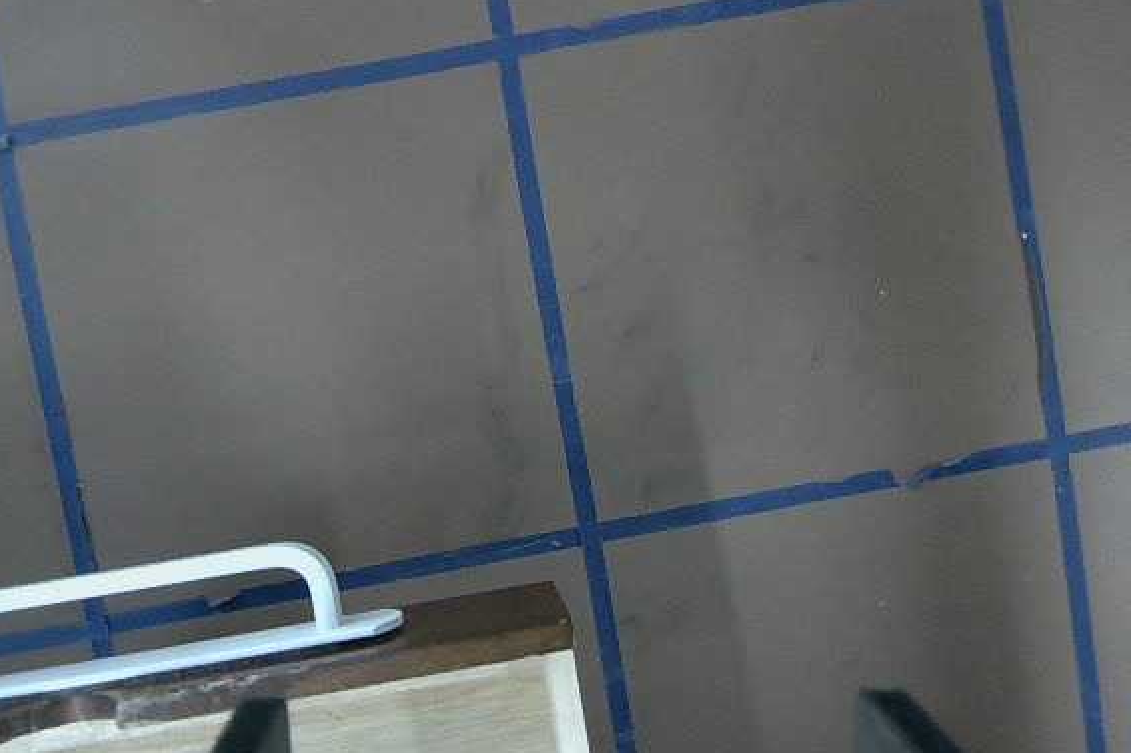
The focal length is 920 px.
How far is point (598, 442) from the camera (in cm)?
45.7
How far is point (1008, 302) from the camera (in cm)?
46.2
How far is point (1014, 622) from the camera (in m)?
0.47
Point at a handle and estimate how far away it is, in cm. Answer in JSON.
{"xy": [328, 628], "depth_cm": 31.0}
